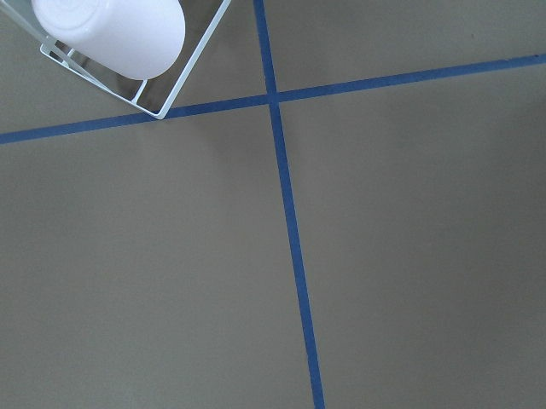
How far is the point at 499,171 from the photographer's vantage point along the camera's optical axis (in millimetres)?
387

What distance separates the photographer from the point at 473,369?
14.96 inches

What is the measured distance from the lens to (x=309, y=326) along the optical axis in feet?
1.250

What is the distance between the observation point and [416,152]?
1.271 feet

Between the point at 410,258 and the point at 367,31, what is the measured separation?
0.228 metres

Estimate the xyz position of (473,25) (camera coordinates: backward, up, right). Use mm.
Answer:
(-392, 181, 199)

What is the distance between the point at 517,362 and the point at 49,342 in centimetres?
45.0

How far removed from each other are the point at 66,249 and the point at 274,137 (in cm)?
22.9

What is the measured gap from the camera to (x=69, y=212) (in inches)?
15.13

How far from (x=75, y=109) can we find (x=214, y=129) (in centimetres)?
13.8

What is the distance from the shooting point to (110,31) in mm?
240

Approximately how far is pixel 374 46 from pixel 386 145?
99 mm

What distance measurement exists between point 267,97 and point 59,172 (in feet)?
0.707

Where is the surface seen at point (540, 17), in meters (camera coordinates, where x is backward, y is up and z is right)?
(-0.393, 0.189, 0.267)

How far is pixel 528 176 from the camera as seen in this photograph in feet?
1.269

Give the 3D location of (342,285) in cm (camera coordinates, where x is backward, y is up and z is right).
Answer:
(-38.3, -7.6, 6.7)

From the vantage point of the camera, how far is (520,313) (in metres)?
0.382

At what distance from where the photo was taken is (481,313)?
382mm
